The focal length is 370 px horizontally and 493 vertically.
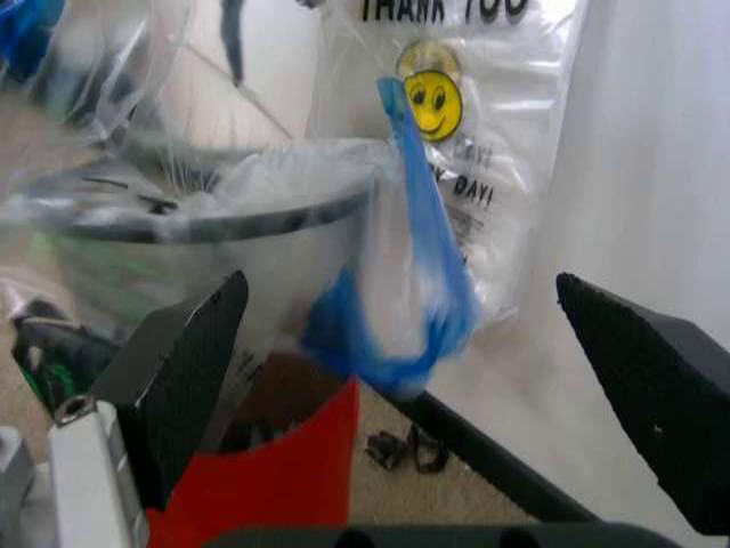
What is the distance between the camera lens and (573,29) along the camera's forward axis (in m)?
0.28

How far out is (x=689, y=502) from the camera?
0.08 m

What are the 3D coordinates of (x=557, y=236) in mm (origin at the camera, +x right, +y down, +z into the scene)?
(206, -32, 391)

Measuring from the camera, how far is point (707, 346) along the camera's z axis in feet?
0.27

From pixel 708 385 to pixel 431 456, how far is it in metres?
0.50

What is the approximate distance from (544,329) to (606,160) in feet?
0.49

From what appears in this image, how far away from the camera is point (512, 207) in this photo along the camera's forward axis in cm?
34.4

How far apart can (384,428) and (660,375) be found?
52.1cm

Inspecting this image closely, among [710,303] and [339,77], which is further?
[339,77]

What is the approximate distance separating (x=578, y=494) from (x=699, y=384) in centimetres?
44.9

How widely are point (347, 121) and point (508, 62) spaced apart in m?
0.22

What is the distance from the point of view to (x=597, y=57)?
0.34 metres

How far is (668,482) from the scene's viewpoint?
82mm

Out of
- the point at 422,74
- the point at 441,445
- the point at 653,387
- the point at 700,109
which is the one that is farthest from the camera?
the point at 441,445

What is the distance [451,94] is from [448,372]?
283mm

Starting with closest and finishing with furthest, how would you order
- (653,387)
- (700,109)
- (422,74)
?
(653,387)
(700,109)
(422,74)

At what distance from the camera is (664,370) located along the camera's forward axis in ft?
0.27

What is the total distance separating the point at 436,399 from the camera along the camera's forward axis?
0.56m

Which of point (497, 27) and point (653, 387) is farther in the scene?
point (497, 27)

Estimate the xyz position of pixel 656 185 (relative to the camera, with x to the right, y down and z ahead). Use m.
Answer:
(0.262, -0.061, 0.328)

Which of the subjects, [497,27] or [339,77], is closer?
[497,27]

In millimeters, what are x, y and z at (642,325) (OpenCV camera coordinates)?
(67, 9, 88)

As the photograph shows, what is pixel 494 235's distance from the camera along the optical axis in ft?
1.20
